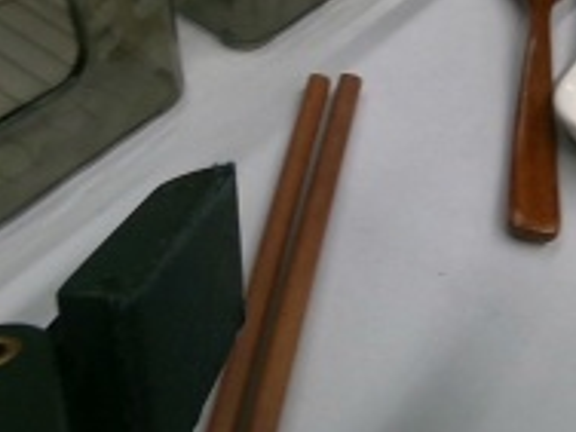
**How far is the surface at [7, 258] from me, looking through this camera in inches?**
It's about 7 inches away.

**how far is the surface at [369, 295] from the surface at [369, 78] in real life
Give it in inches.**
Somewhere around 3 inches.

**If I'm looking through this camera, how far away is the surface at [84, 163] in inches?**
It's roughly 8 inches from the lens.

**Please verify whether the lens is less than 5 inches from the surface at [369, 295]. Reply YES or NO.**
NO.

**Does the camera see the surface at [265, 4] at a greater distance than the surface at [93, 387]? Reply YES or NO.**
YES.

**Say the depth of the surface at [369, 78]. Give it in inches.**
The camera is 9 inches from the surface at [369, 78].

**Depth estimate for the surface at [317, 200], please. Give it in inches.**
Roughly 7 inches from the viewpoint.

